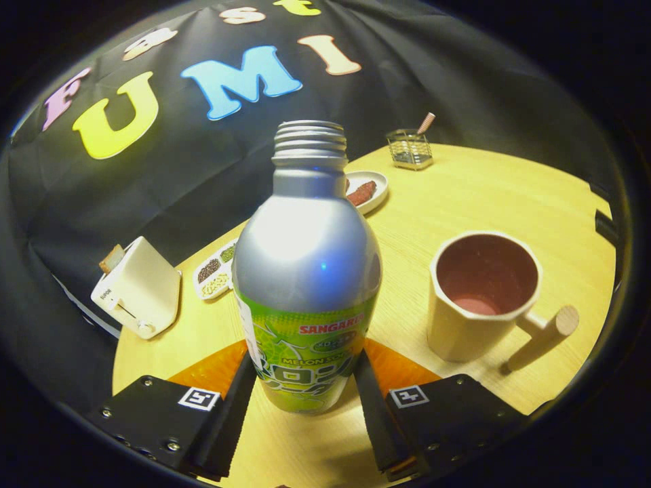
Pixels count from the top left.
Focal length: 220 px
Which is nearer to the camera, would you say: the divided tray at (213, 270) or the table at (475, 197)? The table.
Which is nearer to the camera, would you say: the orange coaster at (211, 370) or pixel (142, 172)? The orange coaster at (211, 370).
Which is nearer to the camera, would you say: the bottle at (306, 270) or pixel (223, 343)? The bottle at (306, 270).
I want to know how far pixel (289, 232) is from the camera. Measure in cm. 7.3 cm.
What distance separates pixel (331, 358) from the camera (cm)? 8.7 cm.
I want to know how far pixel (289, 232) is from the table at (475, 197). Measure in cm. 39.6 cm.
